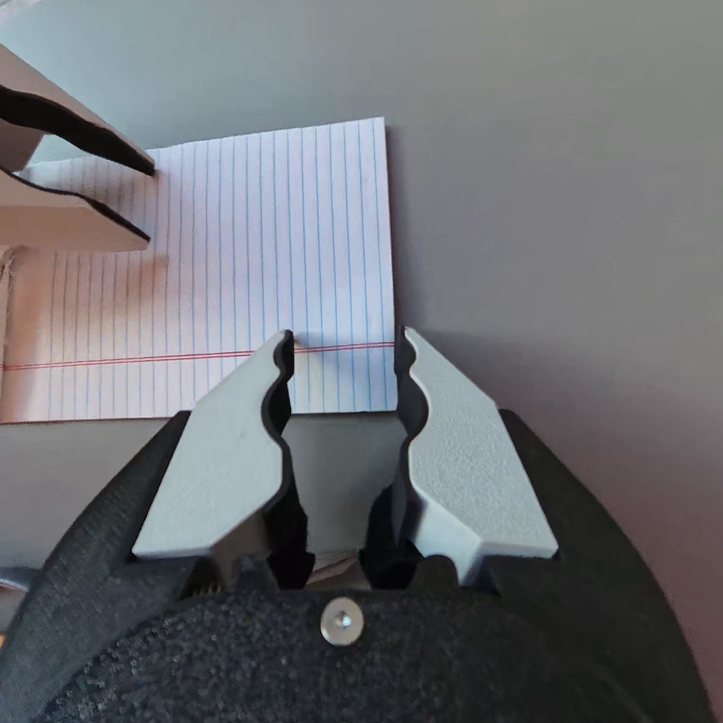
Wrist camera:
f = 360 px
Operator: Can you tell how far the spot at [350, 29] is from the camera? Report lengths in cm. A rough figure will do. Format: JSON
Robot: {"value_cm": 17}
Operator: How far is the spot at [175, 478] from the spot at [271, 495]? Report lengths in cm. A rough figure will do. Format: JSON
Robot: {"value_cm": 2}
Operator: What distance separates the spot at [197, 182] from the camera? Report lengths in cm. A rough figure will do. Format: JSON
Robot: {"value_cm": 17}
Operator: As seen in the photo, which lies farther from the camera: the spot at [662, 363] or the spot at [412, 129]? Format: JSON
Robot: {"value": "spot at [412, 129]"}
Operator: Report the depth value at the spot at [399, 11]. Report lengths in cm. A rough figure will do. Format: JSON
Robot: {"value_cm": 17}
